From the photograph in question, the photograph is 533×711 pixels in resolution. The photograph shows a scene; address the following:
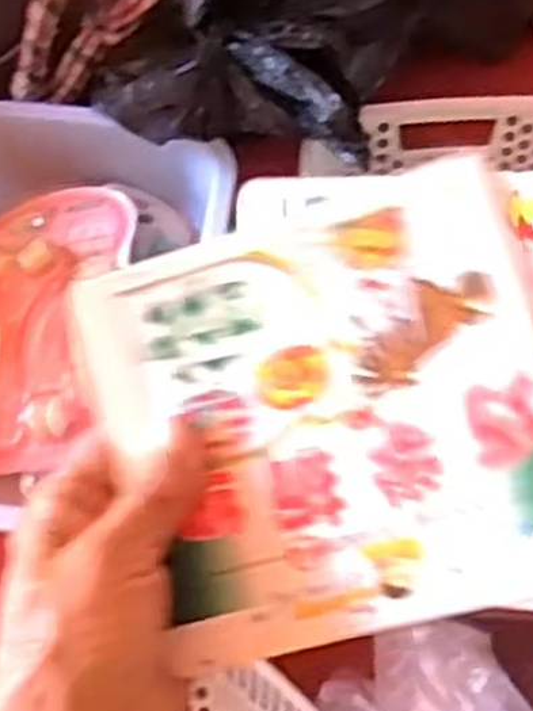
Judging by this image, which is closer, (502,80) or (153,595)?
(153,595)

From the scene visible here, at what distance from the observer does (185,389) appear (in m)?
0.35

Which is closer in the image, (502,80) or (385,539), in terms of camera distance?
(385,539)

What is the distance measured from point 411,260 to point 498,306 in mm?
30

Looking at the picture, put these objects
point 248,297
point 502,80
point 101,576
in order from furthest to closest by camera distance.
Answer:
1. point 502,80
2. point 248,297
3. point 101,576

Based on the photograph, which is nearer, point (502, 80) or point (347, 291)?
point (347, 291)

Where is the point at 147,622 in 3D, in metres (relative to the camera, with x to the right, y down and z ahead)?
(-0.035, 0.078, 0.318)

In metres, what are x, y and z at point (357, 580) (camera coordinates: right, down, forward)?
(0.028, 0.070, 0.333)

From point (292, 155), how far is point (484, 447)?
0.38m

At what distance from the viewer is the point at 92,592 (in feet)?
1.01

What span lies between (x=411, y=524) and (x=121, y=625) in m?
0.09

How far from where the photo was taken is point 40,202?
753mm

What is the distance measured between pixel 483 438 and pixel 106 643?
0.412ft

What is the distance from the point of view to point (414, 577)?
0.33m

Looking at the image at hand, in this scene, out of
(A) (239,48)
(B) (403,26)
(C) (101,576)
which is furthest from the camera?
(B) (403,26)

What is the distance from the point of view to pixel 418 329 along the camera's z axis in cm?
32.9

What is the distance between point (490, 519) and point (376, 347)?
6.2 cm

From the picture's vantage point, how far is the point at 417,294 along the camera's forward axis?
0.33 meters

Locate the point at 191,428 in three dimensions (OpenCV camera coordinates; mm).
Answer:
(-24, 23, 343)

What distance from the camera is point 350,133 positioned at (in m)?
0.51

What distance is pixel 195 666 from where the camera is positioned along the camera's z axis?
1.112ft

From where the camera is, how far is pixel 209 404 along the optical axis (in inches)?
13.55
